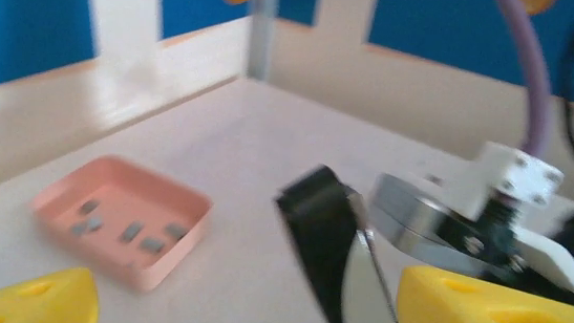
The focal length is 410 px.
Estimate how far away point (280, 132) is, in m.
0.72
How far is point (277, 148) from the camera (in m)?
0.68
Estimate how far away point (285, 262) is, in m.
0.47
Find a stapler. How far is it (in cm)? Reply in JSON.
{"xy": [324, 251], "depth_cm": 15.2}
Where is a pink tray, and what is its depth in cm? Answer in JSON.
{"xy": [167, 266], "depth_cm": 43.3}
